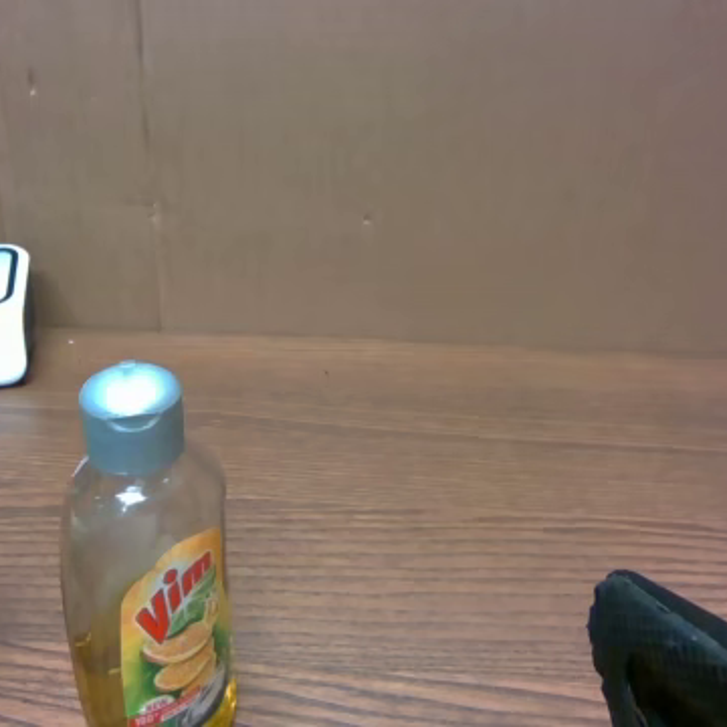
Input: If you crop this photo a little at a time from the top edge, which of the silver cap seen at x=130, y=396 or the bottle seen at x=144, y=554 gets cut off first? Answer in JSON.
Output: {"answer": "the silver cap"}
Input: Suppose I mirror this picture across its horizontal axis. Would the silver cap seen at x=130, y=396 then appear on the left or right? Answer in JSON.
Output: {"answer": "left"}
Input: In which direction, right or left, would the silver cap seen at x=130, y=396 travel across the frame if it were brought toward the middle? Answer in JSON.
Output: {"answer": "right"}
